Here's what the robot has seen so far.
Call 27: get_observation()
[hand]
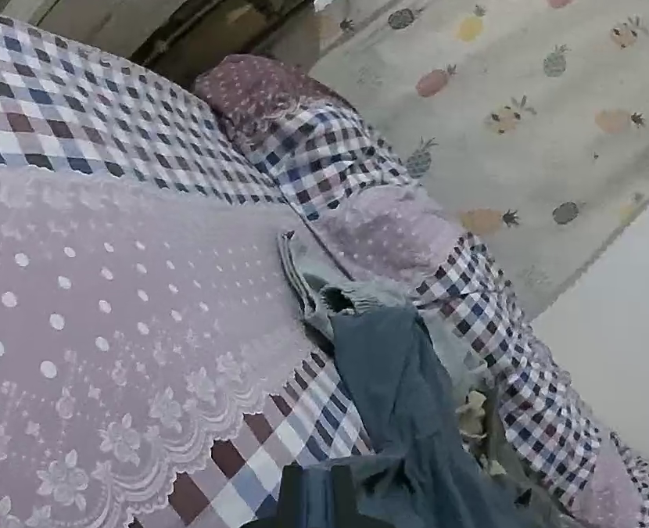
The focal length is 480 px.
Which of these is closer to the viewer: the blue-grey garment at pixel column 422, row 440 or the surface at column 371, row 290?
blue-grey garment at pixel column 422, row 440

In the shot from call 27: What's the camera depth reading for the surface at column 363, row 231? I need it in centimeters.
94.6

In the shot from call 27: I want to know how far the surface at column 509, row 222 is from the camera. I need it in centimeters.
140.7

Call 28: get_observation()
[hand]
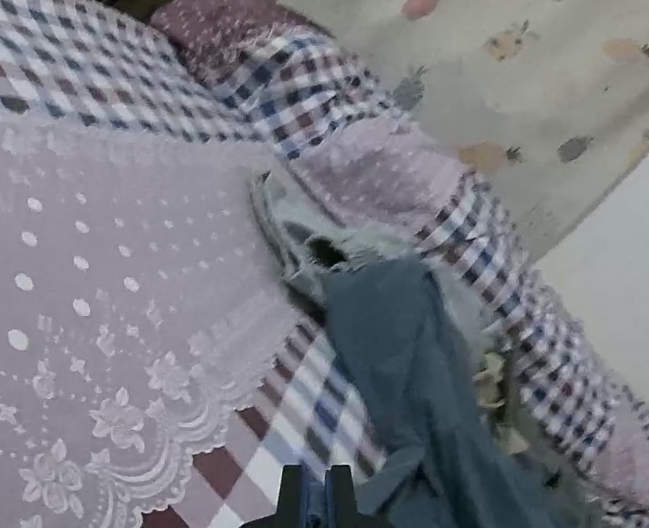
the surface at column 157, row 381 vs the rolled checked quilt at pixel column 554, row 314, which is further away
rolled checked quilt at pixel column 554, row 314

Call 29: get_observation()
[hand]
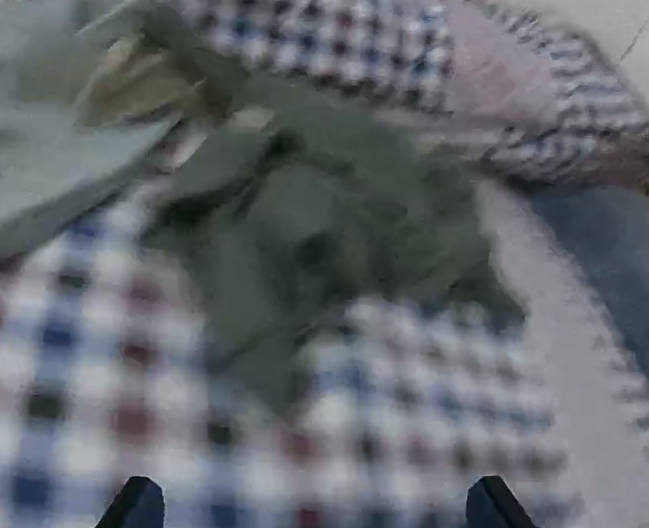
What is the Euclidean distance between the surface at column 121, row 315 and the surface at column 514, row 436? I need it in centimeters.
33.8

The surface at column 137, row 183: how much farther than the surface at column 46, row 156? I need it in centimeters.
5.6

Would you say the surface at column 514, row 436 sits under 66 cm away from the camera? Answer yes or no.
yes

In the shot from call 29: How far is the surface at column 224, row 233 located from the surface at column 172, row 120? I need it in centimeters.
20.1

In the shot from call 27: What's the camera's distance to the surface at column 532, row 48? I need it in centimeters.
135.7

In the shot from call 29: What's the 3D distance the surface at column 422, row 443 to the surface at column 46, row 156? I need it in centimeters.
35.2

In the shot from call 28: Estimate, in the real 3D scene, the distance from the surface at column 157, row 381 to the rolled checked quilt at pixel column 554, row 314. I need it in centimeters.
91.5

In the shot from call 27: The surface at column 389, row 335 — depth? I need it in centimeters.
57.5

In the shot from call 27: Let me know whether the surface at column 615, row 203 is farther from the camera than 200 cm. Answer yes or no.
no

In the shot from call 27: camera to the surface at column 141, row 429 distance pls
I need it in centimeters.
22.8

